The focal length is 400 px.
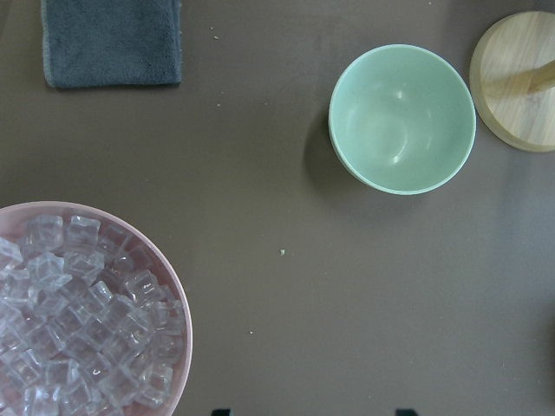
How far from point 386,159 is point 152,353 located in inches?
10.82

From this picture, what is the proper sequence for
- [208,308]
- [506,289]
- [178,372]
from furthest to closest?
[506,289]
[208,308]
[178,372]

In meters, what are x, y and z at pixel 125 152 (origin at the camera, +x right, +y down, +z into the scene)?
(-0.146, -0.051, 0.382)

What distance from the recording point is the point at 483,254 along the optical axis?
415 millimetres

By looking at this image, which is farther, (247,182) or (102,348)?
(247,182)

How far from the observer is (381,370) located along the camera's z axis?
1.300 feet

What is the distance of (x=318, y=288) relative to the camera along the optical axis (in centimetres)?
39.4

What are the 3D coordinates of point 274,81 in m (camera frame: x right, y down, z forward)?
(-0.004, -0.126, 0.401)

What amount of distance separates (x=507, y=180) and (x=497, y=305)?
0.13m

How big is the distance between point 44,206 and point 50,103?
0.462 ft

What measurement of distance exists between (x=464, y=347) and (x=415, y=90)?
262mm

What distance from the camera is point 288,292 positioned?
0.39 metres

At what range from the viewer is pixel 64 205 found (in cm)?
28.9

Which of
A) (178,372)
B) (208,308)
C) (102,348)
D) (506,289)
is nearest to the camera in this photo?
(178,372)

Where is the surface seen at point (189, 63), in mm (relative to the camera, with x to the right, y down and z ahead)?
(-87, -140, 393)

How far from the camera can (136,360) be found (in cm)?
31.8

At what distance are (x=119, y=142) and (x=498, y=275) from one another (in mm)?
403

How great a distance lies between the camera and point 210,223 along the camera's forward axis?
1.268 ft

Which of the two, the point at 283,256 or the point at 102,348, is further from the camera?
the point at 283,256

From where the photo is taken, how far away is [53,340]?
32.3 cm

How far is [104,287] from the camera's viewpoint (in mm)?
328

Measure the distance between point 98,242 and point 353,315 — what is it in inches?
9.60

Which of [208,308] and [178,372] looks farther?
[208,308]
